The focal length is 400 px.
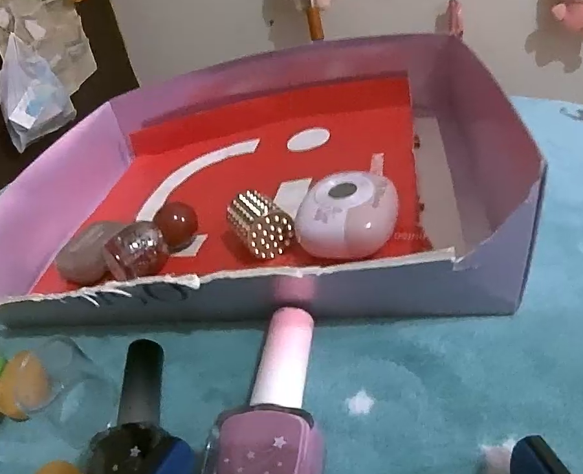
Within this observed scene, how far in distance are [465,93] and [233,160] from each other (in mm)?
173

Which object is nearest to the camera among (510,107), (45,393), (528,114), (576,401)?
(576,401)

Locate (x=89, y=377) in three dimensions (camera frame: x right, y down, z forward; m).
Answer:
(-0.103, 0.062, 0.170)

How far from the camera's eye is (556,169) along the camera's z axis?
8.25 inches

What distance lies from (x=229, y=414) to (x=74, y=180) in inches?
10.94

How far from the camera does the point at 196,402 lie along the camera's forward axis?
0.143 meters

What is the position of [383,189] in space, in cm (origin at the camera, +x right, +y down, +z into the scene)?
(4.1, -2.3, 17.8)

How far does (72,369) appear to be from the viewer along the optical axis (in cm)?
17.7

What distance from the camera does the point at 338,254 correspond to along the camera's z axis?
17.0 centimetres

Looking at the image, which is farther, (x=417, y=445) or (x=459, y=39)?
(x=459, y=39)

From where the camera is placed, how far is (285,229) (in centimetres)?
19.3

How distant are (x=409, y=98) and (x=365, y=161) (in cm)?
8.3

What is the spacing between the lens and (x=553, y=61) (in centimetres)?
94.4

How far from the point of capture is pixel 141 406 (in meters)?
0.132

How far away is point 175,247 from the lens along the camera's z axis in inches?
8.61

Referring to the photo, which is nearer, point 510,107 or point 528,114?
point 510,107

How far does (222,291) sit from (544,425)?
0.123 metres

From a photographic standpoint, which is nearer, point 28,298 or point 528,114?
point 28,298

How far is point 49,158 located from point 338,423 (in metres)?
0.303

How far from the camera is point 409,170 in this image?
22.7cm

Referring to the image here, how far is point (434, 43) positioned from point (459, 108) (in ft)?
0.193

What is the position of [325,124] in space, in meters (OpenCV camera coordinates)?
(0.024, -0.089, 0.303)

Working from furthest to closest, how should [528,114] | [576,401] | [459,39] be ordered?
1. [528,114]
2. [459,39]
3. [576,401]
